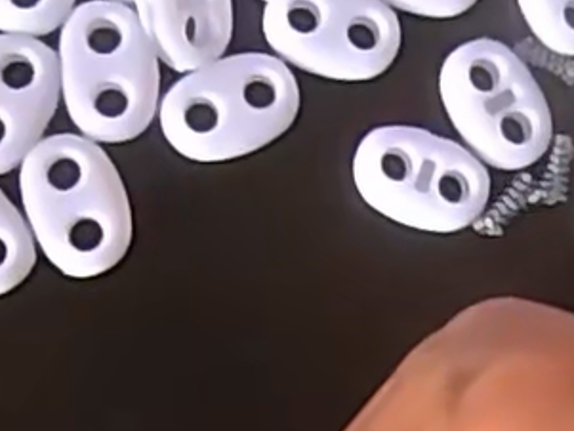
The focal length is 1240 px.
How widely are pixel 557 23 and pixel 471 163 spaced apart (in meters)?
0.029

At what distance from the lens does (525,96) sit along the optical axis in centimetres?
20.9

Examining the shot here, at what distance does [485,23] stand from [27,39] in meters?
0.076

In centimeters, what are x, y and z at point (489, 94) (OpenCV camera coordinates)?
(3.4, -2.0, 20.8)

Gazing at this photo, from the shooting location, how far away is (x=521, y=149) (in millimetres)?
208

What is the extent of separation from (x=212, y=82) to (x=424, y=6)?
0.125 feet

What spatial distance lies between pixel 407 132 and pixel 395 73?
0.012m

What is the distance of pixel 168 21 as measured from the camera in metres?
0.199

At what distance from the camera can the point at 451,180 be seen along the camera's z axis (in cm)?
20.8

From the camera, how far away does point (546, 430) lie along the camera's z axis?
133 millimetres

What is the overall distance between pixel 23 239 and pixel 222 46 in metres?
0.045

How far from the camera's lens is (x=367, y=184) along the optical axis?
206 mm

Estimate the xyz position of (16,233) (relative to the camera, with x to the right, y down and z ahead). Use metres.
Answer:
(-0.042, 0.003, 0.197)

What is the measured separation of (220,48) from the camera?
8.08 inches

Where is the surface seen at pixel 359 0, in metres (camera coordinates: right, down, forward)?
(0.012, -0.036, 0.208)

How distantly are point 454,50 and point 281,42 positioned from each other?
0.029 m

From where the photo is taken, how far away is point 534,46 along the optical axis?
0.698 ft

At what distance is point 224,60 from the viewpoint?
0.670 feet
